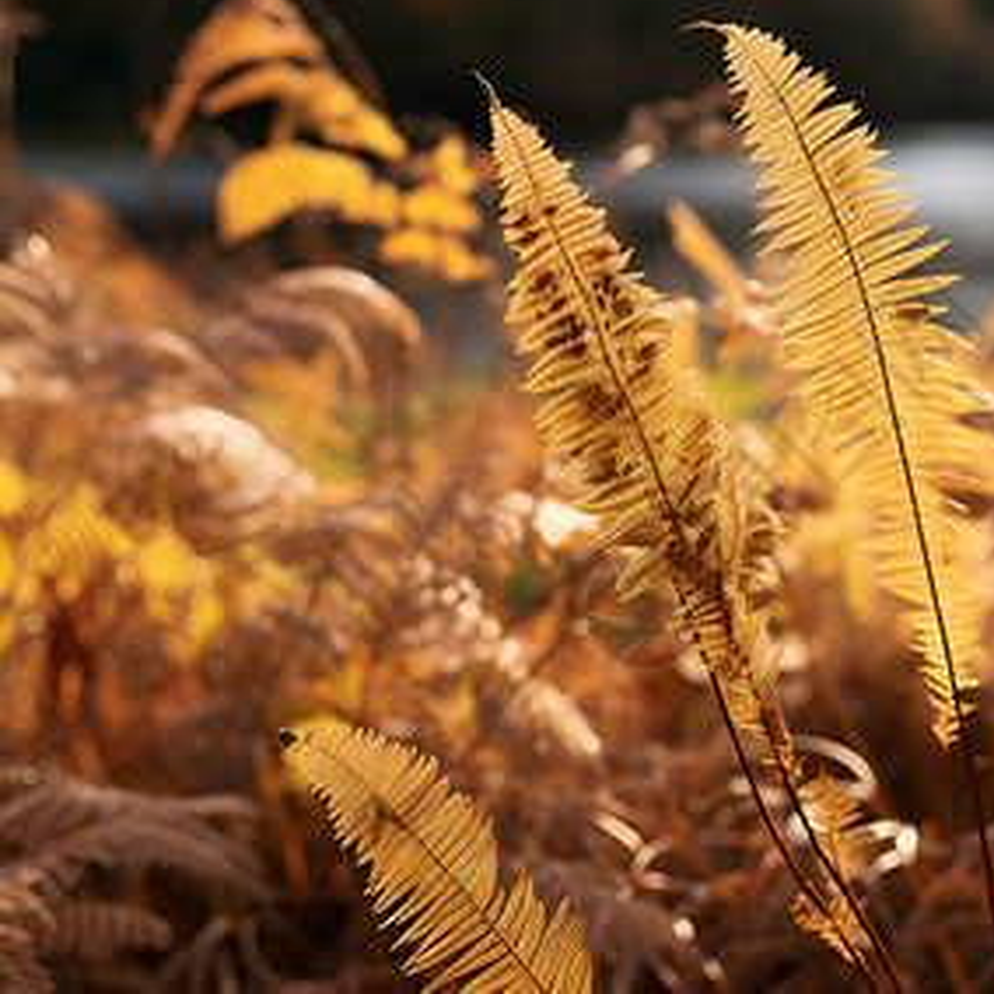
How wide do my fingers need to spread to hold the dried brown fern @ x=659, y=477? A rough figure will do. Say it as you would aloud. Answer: Seven centimetres
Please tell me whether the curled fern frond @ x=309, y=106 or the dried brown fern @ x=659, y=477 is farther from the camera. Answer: The curled fern frond
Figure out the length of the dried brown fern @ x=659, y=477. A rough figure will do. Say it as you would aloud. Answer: Forty centimetres
